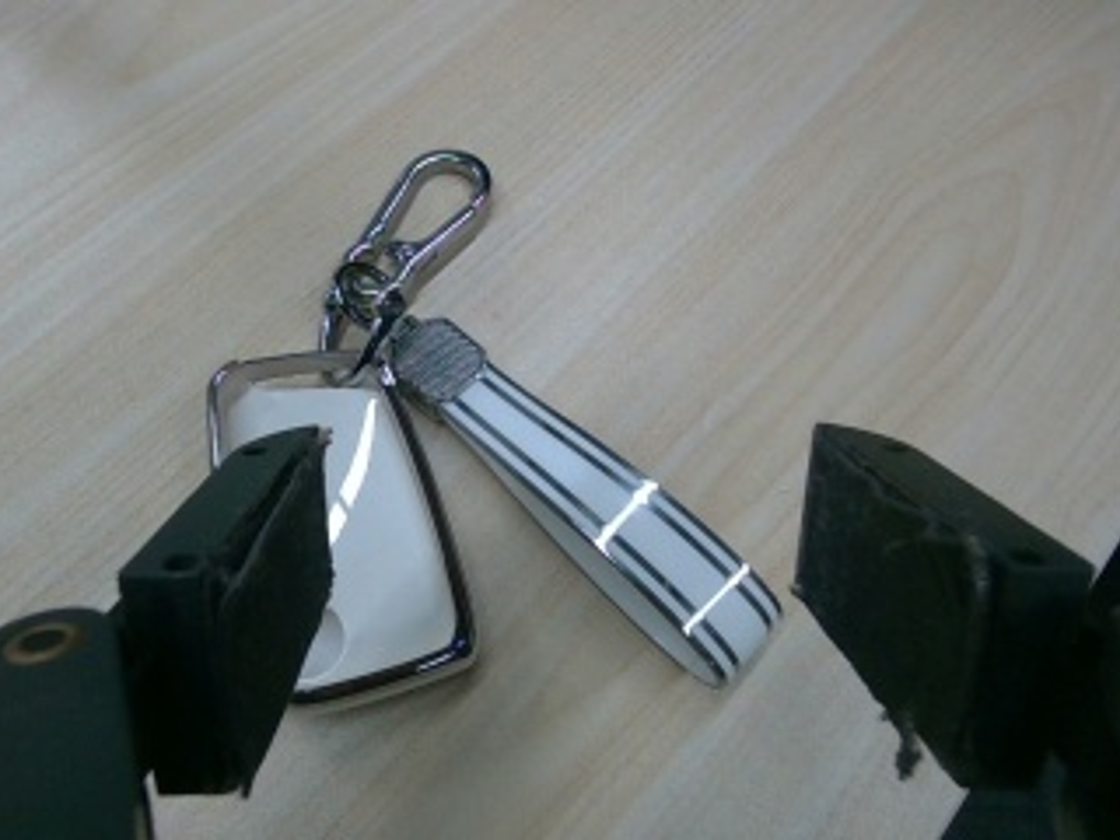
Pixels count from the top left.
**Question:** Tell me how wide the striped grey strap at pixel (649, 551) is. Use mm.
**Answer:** Probably around 18mm.

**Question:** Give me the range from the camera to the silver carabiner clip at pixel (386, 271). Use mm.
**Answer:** About 171mm from the camera.

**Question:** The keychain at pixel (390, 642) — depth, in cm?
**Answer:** Roughly 13.0cm.

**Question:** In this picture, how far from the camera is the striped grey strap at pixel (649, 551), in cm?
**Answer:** About 13.2cm from the camera.

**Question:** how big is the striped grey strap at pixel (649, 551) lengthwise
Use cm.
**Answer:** Around 9.0cm long.

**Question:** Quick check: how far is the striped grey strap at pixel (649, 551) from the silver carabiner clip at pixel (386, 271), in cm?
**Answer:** ~8.6cm

